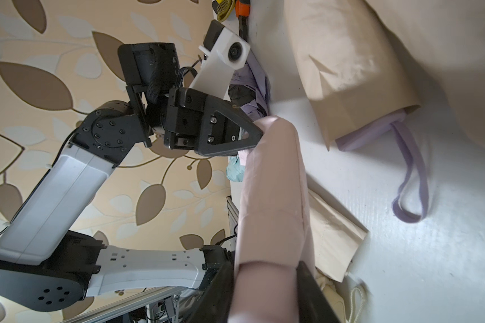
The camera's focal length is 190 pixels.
how should u move the fingers to reach the lilac handle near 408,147 (side, height, depth)
Answer in m.
right by 0.098, then up by 0.041, then forward by 0.058
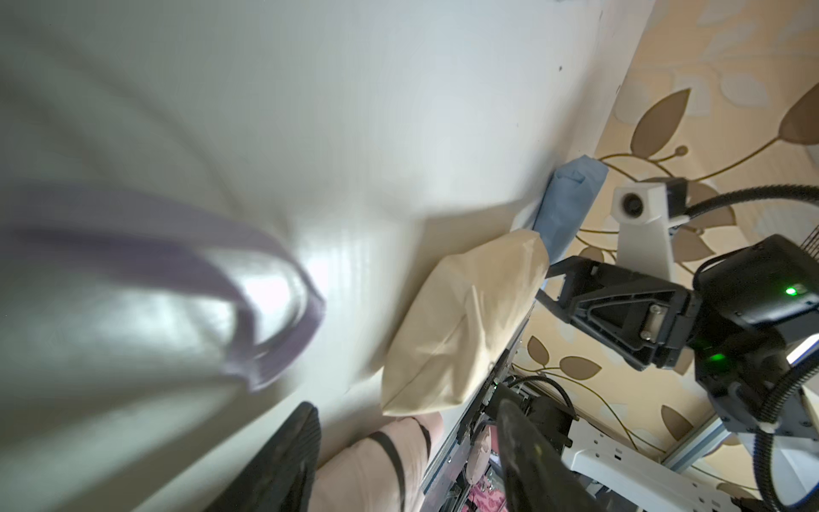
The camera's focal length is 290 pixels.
how should u move the fingers to reach the black strap near 376,436 (side, height, depth)
Answer in m.
left by 0.016, then down by 0.053, then forward by 0.028
